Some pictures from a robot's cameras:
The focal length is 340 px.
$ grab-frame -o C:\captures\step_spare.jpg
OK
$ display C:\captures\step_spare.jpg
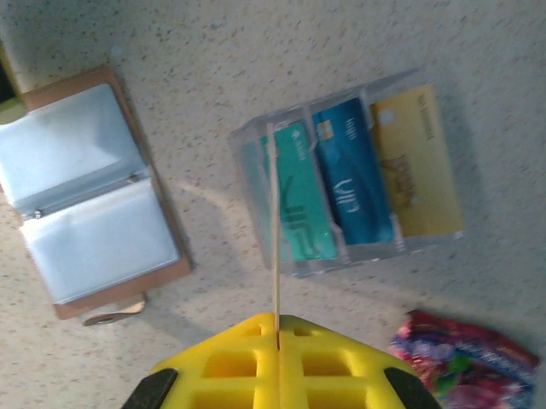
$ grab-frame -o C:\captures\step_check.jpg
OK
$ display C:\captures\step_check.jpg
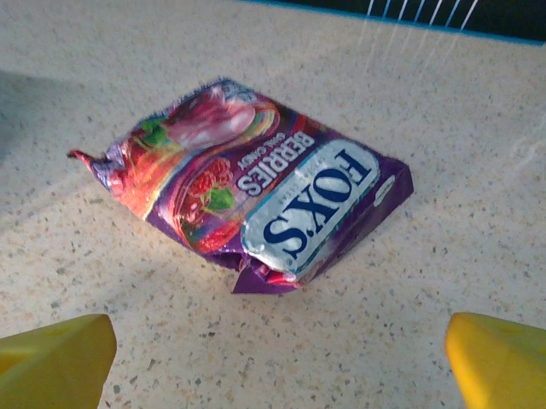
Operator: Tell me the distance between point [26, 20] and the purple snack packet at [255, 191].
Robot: about 306 millimeters
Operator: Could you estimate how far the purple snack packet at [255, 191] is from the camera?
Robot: about 153 millimeters
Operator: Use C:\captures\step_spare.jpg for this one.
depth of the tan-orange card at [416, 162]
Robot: about 194 millimeters
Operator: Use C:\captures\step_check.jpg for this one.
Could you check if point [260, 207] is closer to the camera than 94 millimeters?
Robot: nope
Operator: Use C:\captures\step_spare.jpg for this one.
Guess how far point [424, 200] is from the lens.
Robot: about 196 millimeters
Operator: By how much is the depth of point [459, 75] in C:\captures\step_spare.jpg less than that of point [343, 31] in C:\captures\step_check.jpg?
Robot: 88 millimeters
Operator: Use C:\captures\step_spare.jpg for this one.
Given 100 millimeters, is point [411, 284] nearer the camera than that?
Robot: nope
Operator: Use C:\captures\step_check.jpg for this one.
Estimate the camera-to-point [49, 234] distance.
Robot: about 176 millimeters
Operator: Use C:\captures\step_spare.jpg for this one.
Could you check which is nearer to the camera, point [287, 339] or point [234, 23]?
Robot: point [287, 339]
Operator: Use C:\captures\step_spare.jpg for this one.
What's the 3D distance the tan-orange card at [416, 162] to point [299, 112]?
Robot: about 75 millimeters
